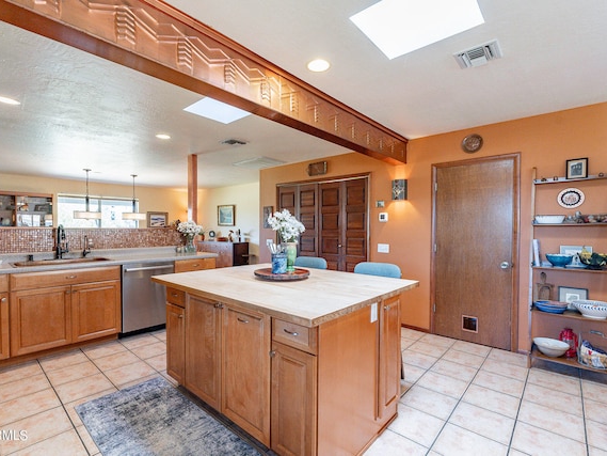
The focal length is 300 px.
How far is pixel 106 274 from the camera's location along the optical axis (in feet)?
10.7

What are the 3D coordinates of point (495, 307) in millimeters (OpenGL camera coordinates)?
(2090, -863, -3393)

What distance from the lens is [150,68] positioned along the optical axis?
5.30 feet

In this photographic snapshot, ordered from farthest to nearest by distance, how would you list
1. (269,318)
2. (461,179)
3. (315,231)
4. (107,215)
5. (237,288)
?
(107,215) > (315,231) > (461,179) > (237,288) > (269,318)

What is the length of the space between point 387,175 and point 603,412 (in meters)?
2.98

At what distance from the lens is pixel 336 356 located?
1516 mm

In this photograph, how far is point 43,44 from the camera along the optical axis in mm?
1803

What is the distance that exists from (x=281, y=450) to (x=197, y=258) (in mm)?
2854

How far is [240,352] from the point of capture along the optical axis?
1752mm

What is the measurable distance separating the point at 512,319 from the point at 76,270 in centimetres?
459

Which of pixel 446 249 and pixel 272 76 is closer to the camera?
pixel 272 76

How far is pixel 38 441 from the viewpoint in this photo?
177cm

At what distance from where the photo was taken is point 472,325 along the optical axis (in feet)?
11.6

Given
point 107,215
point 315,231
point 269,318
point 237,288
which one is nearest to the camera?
point 269,318

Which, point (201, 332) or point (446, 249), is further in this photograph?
point (446, 249)

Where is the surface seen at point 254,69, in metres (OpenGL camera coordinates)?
(-0.34, 1.08, -2.07)

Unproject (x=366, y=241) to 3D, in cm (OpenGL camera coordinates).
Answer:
(90, -20, -441)

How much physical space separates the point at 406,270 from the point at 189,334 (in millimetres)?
2875

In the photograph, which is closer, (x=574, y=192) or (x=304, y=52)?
(x=304, y=52)

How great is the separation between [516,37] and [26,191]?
29.7 feet

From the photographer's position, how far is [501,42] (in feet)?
6.39

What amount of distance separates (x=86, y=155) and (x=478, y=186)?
5.50m

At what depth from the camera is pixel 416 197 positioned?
12.9ft
